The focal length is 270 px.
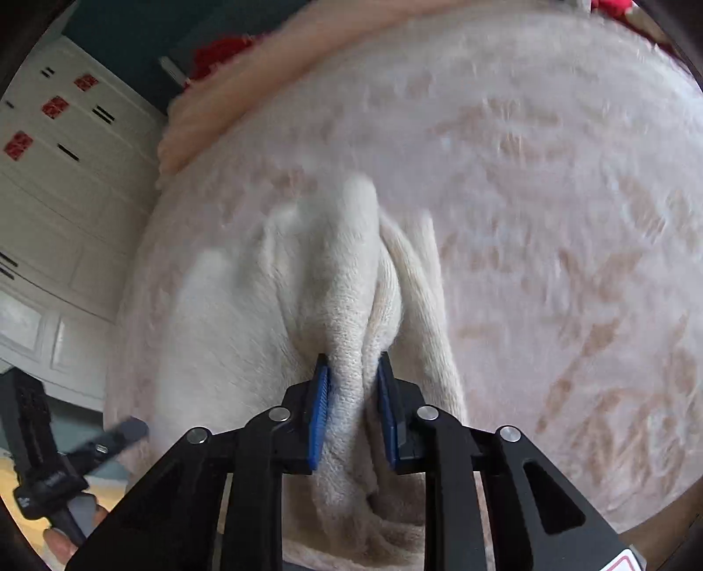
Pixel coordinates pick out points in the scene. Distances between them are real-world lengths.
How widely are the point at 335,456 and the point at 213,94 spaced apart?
109.8cm

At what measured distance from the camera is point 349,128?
336 millimetres

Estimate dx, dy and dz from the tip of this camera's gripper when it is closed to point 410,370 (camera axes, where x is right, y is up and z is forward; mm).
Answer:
(28, -2, 0)

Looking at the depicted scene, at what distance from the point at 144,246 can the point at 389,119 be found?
82.0 cm

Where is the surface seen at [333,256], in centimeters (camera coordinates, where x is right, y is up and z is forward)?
(-1.0, 2.0, 14.3)

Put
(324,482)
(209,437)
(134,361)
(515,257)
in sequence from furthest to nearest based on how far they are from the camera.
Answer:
(134,361)
(515,257)
(324,482)
(209,437)

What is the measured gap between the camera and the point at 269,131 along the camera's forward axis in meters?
0.500

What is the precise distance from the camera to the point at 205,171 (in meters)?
0.633

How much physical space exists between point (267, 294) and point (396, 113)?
0.296m

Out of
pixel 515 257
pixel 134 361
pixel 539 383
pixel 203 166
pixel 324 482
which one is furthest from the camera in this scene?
pixel 203 166

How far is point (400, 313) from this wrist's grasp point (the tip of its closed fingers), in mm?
36

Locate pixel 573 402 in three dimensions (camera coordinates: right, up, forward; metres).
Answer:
(0.125, -0.062, 0.106)

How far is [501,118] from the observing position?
215mm

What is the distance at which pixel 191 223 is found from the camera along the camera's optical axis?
491 millimetres

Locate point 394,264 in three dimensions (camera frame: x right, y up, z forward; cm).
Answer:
(2.3, 1.6, 14.9)

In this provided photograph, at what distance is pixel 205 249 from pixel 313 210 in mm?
300

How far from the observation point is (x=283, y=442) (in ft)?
0.227

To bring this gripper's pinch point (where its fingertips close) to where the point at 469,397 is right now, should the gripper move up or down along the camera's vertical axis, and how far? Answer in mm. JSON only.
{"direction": "down", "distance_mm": 24}

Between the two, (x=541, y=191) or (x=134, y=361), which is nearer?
(x=541, y=191)

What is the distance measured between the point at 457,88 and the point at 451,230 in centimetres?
25.2

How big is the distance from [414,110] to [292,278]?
0.932ft

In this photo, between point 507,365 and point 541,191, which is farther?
point 541,191

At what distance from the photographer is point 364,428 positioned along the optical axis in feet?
0.351

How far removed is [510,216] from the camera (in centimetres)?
17.3

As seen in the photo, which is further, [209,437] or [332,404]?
[332,404]

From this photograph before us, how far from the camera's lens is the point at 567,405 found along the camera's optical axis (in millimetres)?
107

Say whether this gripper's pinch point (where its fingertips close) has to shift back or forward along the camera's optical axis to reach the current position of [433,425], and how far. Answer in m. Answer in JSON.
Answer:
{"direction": "back", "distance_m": 0.058}
